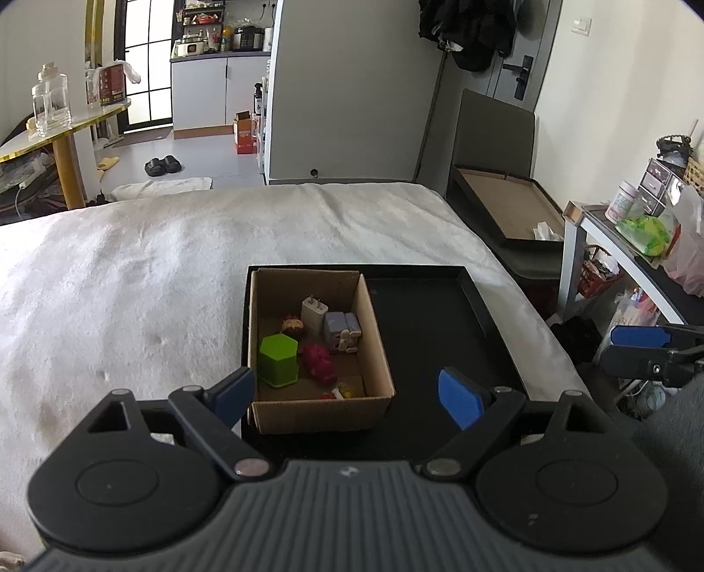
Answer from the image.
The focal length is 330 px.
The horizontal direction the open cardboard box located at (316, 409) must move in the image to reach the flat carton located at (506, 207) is right.
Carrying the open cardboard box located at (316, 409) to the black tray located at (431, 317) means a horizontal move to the right in the frame.
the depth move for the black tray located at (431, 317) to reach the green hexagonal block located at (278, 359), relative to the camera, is closer
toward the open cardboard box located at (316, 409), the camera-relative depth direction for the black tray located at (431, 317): closer
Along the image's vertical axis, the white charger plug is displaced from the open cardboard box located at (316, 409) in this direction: up.
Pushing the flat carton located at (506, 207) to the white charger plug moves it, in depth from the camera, closer
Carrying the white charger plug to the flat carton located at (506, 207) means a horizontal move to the right in the frame.
